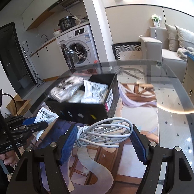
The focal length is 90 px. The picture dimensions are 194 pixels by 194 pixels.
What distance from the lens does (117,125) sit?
9.4 cm

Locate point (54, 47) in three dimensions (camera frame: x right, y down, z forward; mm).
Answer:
(-798, -926, 1412)

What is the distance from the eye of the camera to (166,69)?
1.127 ft

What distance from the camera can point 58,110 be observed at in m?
0.23

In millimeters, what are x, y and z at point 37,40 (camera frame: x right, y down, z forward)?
(-1650, -1563, 1776)

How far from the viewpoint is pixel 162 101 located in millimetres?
207

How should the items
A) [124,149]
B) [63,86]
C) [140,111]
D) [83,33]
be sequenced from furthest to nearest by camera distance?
[83,33] → [63,86] → [140,111] → [124,149]

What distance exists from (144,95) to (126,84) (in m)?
0.08

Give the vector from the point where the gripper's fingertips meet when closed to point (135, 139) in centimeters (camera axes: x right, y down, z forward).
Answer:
(3.1, -0.1, -4.2)

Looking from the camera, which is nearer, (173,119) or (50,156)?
(50,156)

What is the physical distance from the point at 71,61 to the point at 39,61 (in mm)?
1367

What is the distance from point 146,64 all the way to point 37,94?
202.9cm

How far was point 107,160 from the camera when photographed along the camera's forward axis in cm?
13.9

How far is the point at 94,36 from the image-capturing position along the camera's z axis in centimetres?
105.8

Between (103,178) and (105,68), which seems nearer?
(103,178)

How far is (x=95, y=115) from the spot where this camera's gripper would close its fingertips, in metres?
0.06

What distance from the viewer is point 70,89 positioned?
22.7cm

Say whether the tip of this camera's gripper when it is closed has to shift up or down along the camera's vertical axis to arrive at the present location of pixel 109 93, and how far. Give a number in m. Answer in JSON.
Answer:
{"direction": "up", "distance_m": 0.052}

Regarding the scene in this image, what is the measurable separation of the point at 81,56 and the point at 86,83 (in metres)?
1.22

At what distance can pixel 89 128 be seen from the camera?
0.11 meters

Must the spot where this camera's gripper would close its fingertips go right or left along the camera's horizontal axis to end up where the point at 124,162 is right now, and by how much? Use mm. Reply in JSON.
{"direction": "right", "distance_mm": 39}

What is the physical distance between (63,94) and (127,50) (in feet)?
5.40

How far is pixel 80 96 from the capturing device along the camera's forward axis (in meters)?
0.25

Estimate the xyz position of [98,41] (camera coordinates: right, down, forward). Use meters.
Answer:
(0.013, -0.764, 1.090)

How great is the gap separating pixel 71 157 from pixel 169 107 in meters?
0.27

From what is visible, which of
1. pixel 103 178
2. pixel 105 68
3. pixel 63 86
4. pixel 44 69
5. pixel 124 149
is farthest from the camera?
pixel 44 69

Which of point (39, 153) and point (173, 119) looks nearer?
point (39, 153)
